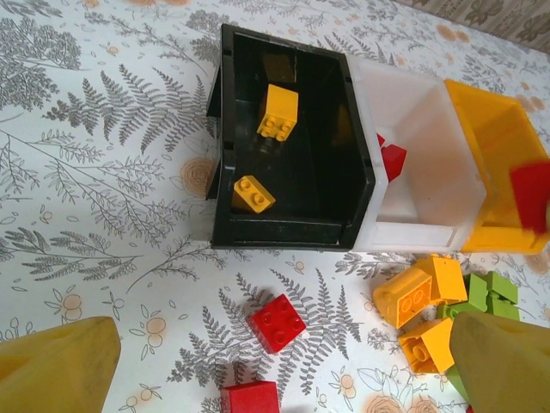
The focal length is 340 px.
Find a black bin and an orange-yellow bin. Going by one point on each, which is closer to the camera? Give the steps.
Black bin: at (225, 129), depth ≈ 23.3 cm
Orange-yellow bin: at (494, 146), depth ≈ 41.5 cm
Compare the depths: 23.3 < 41.5
Closer: black bin
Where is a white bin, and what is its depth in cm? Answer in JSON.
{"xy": [421, 129], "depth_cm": 37.1}
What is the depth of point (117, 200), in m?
0.266
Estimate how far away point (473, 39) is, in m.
0.606
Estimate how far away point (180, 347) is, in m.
0.237
